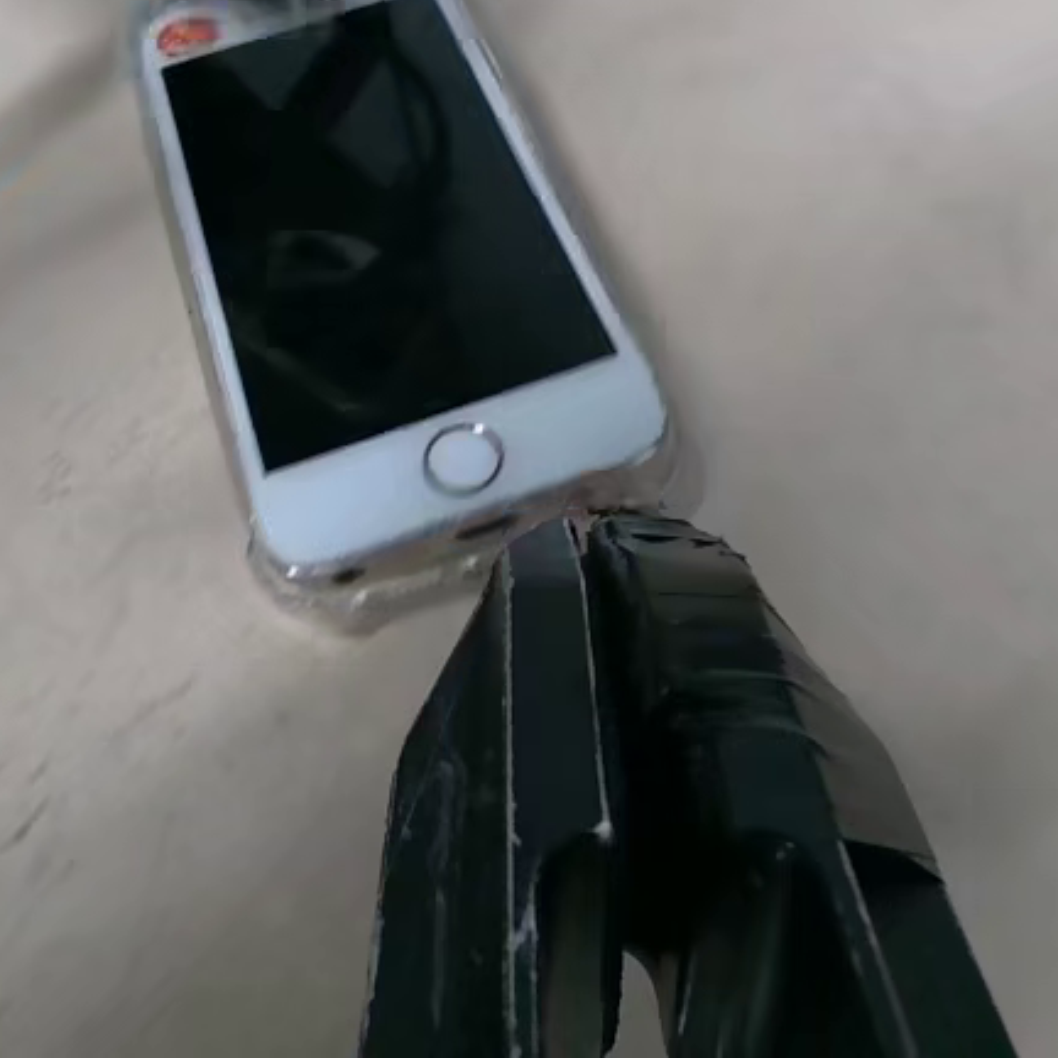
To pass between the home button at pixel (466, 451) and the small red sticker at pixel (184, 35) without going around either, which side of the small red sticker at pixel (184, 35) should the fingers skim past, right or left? Right
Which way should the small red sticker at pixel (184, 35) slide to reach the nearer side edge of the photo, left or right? Left
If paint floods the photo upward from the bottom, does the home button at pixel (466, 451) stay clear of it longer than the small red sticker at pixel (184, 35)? No
